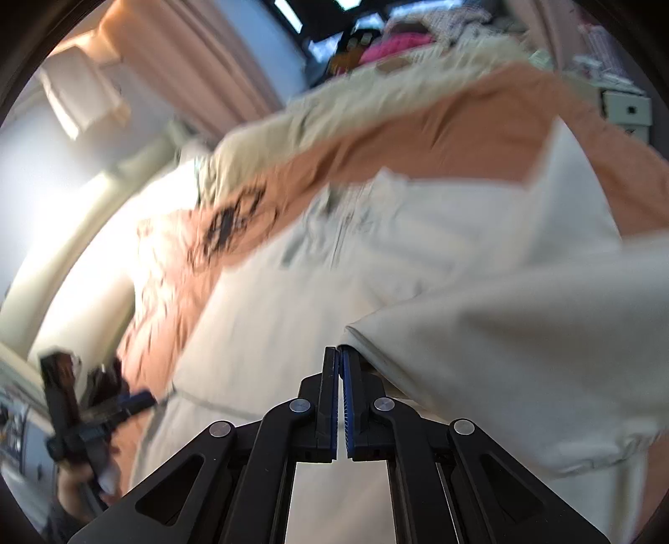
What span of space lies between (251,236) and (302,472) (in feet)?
1.969

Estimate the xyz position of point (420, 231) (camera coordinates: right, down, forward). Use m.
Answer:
(0.114, -0.078, 0.341)

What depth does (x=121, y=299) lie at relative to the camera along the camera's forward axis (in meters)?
0.877

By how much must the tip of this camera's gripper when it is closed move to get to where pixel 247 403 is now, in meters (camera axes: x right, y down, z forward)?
(-0.112, 0.106, 0.151)

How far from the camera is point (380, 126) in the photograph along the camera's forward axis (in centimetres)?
52.7

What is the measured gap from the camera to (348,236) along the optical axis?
0.414 m

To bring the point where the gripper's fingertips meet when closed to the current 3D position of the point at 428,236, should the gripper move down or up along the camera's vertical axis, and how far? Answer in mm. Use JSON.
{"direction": "up", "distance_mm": 105}

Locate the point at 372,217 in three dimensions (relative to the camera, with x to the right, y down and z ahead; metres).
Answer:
(0.058, -0.116, 0.415)

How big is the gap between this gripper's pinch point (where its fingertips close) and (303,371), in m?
0.161

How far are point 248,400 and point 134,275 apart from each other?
1107 mm

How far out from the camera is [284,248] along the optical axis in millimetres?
468

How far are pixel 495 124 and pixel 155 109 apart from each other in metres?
1.999

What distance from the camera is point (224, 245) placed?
71.6 cm

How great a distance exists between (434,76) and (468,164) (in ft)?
1.539

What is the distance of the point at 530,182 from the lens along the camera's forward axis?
28.2 cm

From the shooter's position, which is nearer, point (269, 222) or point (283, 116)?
point (269, 222)

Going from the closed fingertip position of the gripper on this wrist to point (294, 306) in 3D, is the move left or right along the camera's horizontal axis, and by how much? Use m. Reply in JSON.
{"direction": "left", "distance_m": 0.063}

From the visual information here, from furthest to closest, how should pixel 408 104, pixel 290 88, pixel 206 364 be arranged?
pixel 290 88 → pixel 408 104 → pixel 206 364

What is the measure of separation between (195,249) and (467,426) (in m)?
0.926

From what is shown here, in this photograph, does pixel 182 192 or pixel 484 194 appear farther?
pixel 182 192

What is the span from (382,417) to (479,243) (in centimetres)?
26.4

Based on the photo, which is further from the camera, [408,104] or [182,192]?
[182,192]

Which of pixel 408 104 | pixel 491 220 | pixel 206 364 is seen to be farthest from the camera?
pixel 408 104

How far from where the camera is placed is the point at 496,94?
368mm

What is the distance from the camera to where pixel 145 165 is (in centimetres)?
108.9

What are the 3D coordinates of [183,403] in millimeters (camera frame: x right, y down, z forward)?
(-250, 188, 331)

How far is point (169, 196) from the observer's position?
3.237 feet
